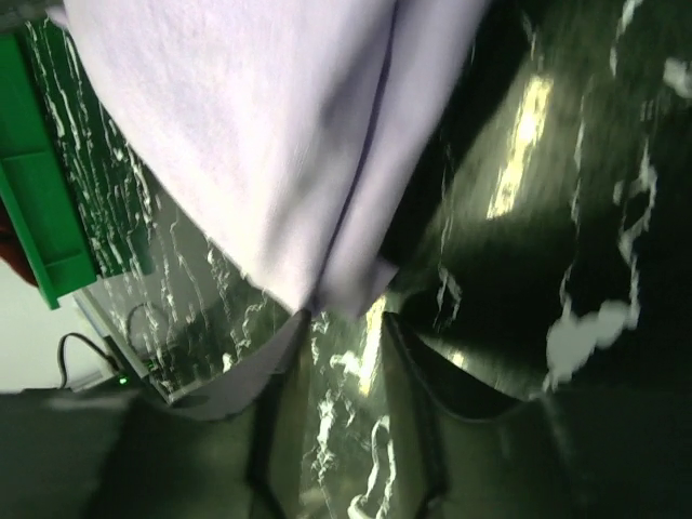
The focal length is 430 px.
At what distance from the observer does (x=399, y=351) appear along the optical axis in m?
0.104

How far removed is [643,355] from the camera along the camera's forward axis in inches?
3.73

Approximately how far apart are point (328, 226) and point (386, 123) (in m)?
0.035

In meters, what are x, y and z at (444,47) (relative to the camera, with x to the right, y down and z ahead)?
(0.021, -0.048, 0.092)

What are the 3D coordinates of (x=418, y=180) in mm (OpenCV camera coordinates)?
(20, -24, 123)

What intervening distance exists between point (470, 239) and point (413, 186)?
2.3 centimetres

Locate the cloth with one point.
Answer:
(270,140)

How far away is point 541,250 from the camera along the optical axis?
0.104 meters

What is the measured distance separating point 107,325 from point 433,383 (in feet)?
2.211

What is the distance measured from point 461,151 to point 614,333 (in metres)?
0.057

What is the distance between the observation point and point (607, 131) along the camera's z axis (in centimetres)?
8.5

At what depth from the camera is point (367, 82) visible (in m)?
0.103

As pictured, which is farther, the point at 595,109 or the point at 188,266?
the point at 188,266

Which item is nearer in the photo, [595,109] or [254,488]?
[254,488]

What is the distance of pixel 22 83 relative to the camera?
414 millimetres

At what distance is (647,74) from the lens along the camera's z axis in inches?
3.03

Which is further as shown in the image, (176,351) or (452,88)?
(176,351)

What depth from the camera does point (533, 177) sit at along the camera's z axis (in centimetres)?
9.9
